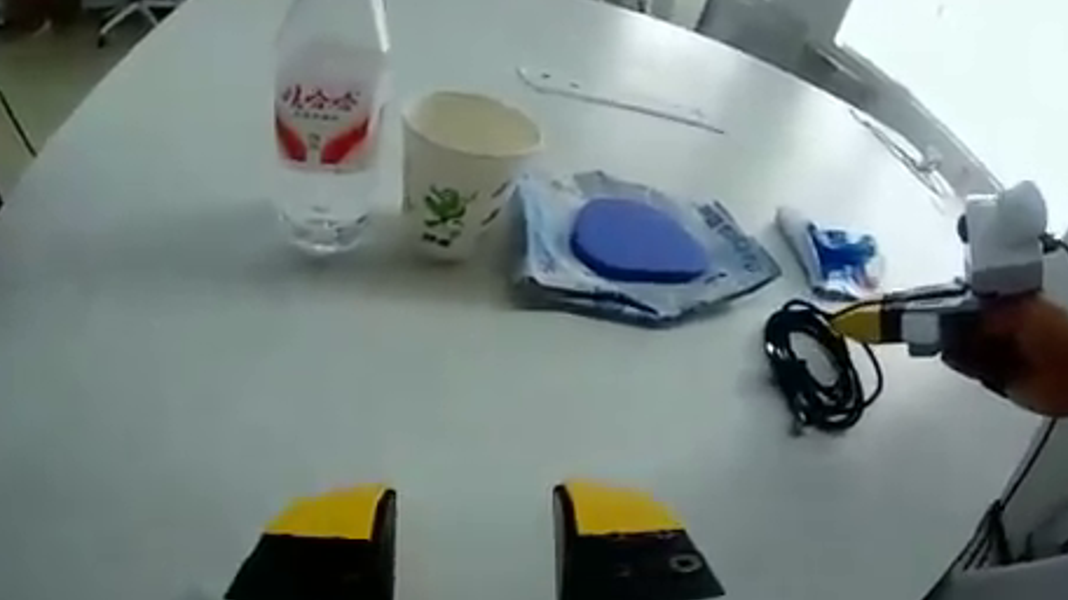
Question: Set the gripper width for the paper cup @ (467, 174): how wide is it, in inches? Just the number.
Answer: 2.5

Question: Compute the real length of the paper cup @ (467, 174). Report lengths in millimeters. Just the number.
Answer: 94

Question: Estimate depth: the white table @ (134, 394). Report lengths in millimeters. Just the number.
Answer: 184

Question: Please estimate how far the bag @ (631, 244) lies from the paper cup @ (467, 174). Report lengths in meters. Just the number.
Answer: 0.139

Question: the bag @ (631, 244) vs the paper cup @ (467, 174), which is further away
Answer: bag

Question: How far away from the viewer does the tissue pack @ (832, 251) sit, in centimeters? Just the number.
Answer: 38.9

